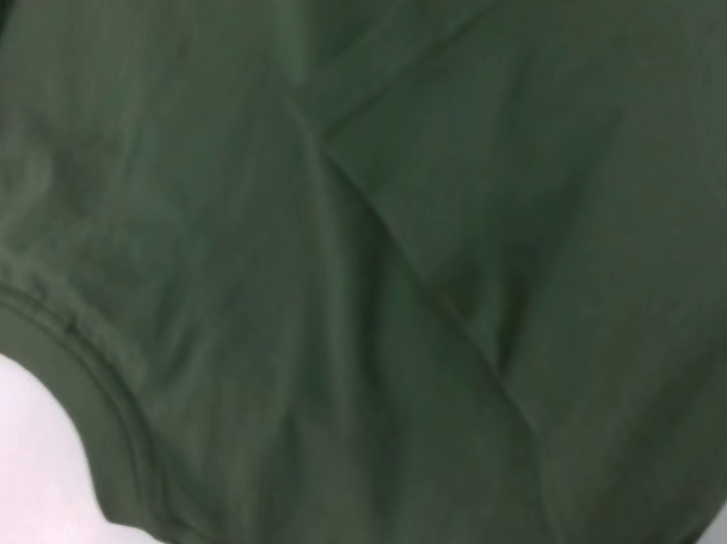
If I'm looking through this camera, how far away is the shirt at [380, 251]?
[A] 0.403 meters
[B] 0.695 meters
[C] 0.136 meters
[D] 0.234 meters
[D] 0.234 meters
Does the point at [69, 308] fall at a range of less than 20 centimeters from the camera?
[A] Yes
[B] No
[B] No
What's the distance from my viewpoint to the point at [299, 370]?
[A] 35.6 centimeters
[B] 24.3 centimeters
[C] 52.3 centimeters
[B] 24.3 centimeters
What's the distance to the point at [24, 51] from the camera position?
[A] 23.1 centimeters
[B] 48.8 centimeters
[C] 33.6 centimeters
[C] 33.6 centimeters
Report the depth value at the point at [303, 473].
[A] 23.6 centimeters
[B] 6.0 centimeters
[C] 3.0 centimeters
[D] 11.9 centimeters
[A] 23.6 centimeters
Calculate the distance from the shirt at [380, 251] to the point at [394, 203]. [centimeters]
1.6 centimeters.
